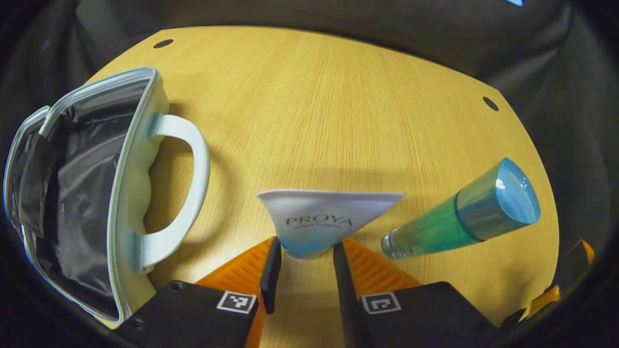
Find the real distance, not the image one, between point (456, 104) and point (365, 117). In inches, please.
9.1 in

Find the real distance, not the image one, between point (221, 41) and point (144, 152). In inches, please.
15.2 in

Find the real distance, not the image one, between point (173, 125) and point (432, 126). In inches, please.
13.2 in

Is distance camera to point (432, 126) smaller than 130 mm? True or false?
false

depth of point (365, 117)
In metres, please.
0.269 m

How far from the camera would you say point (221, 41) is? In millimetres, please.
362 mm

